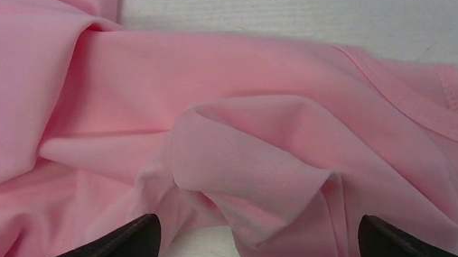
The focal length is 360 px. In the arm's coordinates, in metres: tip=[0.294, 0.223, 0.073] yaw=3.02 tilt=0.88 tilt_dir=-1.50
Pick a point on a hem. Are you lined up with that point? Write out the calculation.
Hem: at (298, 227)
Where the gripper would land if it went straight down: (255, 215)
Gap right in the picture ≈ 0.017 m
Gap up in the picture ≈ -0.007 m
Picture right, in the arm's axes = (cos(yaw), sin(yaw)) = (cos(3.02), sin(3.02)) = (-0.993, 0.121)
Picture up, in the arm's axes = (-sin(yaw), cos(yaw)) = (-0.121, -0.993)
Move = gap right · picture right + gap up · picture up = 0.017 · (-0.993, 0.121) + (-0.007) · (-0.121, -0.993) = (-0.016, 0.009) m
Goal = tip + move = (0.294, 0.223) + (-0.016, 0.009) = (0.278, 0.232) m
Distance to move = √((-0.016)² + 0.009²) = 0.018 m
Lined up (within 0.02 m)? 0.018 < 0.02, so yes
